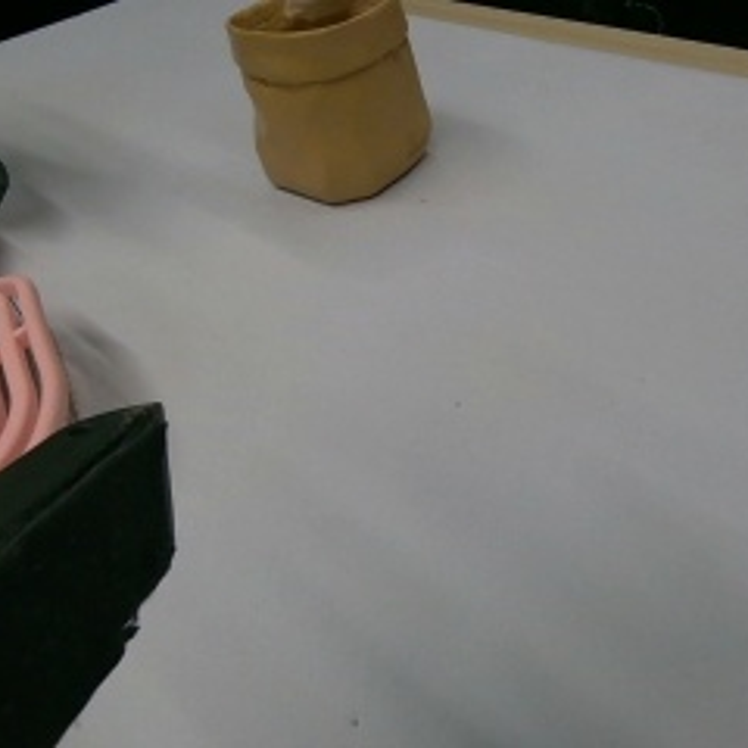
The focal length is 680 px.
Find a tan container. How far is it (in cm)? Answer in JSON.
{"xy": [328, 73], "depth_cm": 27.0}
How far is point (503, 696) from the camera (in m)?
0.156
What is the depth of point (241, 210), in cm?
31.9
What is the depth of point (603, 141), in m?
0.333
